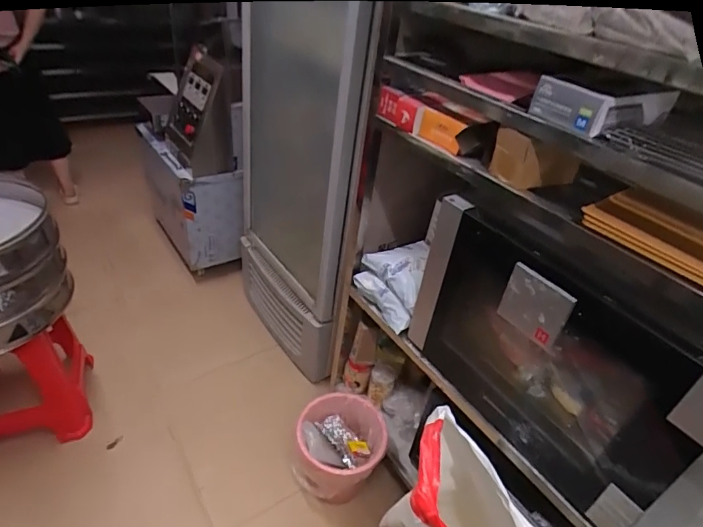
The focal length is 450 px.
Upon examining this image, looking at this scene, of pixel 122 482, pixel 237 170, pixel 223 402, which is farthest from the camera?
pixel 223 402

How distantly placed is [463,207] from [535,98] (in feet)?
0.82

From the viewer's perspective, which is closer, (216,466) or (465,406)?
(465,406)

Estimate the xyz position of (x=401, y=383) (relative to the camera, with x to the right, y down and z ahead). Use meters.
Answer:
(0.174, 0.417, 1.578)

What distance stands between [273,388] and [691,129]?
184.9 cm

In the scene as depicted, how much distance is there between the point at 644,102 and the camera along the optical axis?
2.326 ft

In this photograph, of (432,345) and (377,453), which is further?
(377,453)

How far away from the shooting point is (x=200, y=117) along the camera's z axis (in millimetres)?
1724

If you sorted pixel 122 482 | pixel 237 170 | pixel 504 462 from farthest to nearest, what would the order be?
pixel 237 170, pixel 122 482, pixel 504 462

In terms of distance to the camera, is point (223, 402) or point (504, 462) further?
point (223, 402)

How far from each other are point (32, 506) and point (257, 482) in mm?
1191

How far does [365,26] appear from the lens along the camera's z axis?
126.1 cm

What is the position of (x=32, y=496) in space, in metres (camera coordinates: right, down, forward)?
(-0.878, 0.643, 1.254)

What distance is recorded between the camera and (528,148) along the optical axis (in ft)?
2.56

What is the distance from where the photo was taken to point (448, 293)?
3.509 feet

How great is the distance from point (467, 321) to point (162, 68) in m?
2.00

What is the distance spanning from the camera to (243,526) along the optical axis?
4.314 ft

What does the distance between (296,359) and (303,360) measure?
49 millimetres

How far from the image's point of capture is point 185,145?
6.073 ft

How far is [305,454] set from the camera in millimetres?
1252

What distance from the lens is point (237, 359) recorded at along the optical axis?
7.273ft

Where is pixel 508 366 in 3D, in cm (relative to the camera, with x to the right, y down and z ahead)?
(36.9, 24.1, 106.6)

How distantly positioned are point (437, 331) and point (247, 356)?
131.2cm
